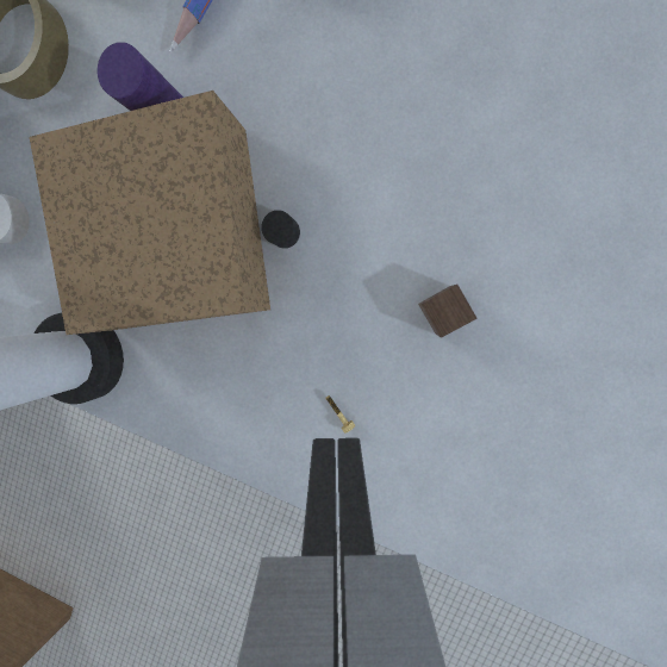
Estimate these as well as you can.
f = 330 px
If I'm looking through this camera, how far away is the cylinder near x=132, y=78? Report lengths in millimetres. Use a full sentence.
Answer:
Along the camera's viewing axis, the cylinder near x=132, y=78 is 240 millimetres out.
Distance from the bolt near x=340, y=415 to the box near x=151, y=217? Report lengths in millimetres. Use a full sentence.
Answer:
The distance of the box near x=151, y=217 from the bolt near x=340, y=415 is about 219 millimetres.
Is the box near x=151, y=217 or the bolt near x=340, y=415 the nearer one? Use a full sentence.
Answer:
Of the box near x=151, y=217 and the bolt near x=340, y=415, the lower depth value goes to the box.
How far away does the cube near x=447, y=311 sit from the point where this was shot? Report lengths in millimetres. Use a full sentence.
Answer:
The z-distance from the camera to the cube near x=447, y=311 is 248 millimetres.
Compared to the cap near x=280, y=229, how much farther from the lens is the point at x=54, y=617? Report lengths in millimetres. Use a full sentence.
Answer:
The difference in camera distance, the point at x=54, y=617 minus the cap near x=280, y=229, is 826 millimetres.
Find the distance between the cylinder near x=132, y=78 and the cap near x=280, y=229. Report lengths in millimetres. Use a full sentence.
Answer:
In the real scene, the cylinder near x=132, y=78 and the cap near x=280, y=229 are separated by 147 millimetres, point to point.
